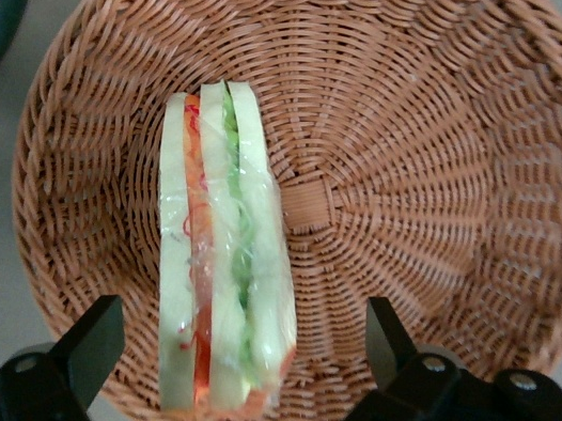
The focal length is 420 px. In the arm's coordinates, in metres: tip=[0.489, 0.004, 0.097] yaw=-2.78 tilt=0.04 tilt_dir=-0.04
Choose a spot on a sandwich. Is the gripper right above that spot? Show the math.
Sandwich: at (221, 261)
Where the gripper would land: (247, 302)
Gap right in the picture ≈ -0.009 m
Gap up in the picture ≈ 0.017 m
Picture right, in the arm's axes = (cos(yaw), sin(yaw)) = (cos(-2.78), sin(-2.78)) = (-0.935, -0.354)
Picture up, in the arm's axes = (-sin(yaw), cos(yaw)) = (0.354, -0.935)
Move = gap right × picture right + gap up × picture up = -0.009 × (-0.935, -0.354) + 0.017 × (0.354, -0.935) = (0.014, -0.013) m
Goal = tip + move = (0.489, 0.004) + (0.014, -0.013) = (0.503, -0.009) m
Length of the move = √(0.014² + (-0.013)²) = 0.019 m
Lined up (within 0.02 m)? 0.019 < 0.02, so yes
